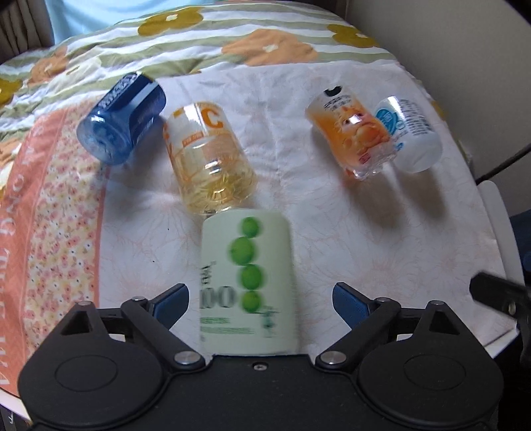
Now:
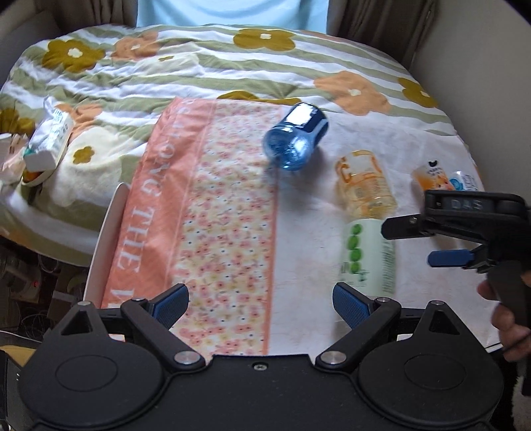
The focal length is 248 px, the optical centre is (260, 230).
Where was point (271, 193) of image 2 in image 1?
[98, 201]
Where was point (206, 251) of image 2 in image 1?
[43, 288]
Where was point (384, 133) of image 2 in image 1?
[272, 75]
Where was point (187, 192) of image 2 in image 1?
[30, 223]
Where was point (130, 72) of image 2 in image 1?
[42, 95]
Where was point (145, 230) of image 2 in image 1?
[3, 275]
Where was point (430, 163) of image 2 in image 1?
[328, 92]
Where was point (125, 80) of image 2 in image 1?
[37, 104]
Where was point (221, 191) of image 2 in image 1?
[54, 213]
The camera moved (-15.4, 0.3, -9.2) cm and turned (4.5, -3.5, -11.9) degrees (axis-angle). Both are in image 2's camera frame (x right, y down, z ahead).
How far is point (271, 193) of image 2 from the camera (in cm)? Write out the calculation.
In image 1: (98, 201)
Lens distortion: too large to triangulate
Depth ≈ 31.0 cm
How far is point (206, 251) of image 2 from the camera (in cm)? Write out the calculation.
In image 1: (43, 288)
Lens distortion: too large to triangulate
Depth ≈ 27.3 cm
